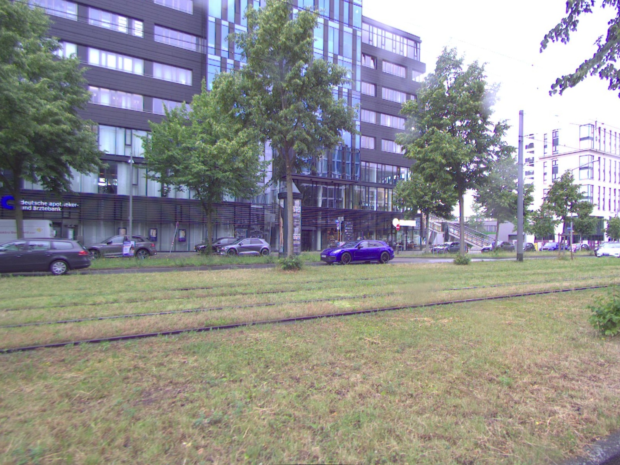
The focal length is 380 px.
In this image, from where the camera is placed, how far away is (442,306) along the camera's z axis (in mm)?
7452

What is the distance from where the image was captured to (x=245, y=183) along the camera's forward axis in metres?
25.6

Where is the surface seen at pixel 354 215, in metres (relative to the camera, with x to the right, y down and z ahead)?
(5.58, -1.99, 47.15)

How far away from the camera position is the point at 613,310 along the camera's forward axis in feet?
17.6

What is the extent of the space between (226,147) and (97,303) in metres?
7.14

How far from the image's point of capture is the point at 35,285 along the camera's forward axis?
34.1 ft

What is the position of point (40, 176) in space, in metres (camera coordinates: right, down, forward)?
(-14.89, -2.96, 21.49)

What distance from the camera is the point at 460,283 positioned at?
1085 centimetres

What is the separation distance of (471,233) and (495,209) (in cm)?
3118

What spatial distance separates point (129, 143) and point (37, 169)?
17.1 meters

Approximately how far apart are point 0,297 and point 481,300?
10.4m

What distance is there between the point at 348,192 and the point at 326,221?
7235mm

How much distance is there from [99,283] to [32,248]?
6.70 m

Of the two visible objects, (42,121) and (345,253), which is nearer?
(42,121)

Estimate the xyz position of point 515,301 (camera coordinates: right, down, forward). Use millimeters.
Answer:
(4349, 1404, 7939)

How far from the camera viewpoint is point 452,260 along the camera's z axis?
1987 cm

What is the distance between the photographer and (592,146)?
7638 cm

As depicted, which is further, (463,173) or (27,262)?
(463,173)

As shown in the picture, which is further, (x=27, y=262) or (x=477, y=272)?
(x=27, y=262)

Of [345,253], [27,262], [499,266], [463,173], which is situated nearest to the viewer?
[27,262]

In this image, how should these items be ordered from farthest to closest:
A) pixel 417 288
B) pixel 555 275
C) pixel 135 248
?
pixel 135 248 → pixel 555 275 → pixel 417 288

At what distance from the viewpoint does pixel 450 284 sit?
10.8m

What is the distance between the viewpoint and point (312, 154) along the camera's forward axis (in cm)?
1471
